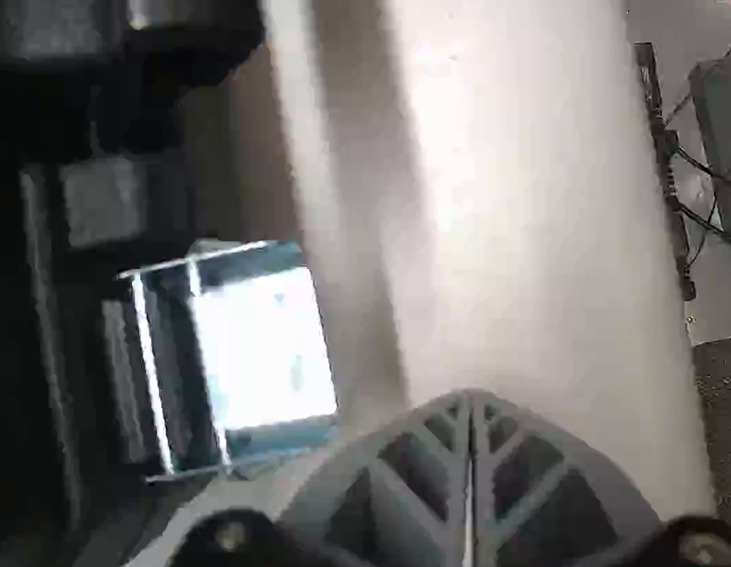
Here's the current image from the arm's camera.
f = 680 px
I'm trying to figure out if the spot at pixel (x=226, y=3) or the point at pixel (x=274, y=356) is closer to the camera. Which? The spot at pixel (x=226, y=3).
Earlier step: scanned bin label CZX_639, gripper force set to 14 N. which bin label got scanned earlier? CZX_639
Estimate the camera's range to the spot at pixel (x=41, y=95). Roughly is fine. 11 centimeters.
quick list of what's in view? gripper fingers, clear-edged box-like item, pale surface, dark equipment, cables
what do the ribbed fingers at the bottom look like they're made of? They look like grey molded or printed plastic.
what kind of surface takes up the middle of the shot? A smooth, pale, whitish surface that looks like a tabletop.
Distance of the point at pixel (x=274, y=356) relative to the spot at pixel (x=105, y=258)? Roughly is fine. 3 centimeters.
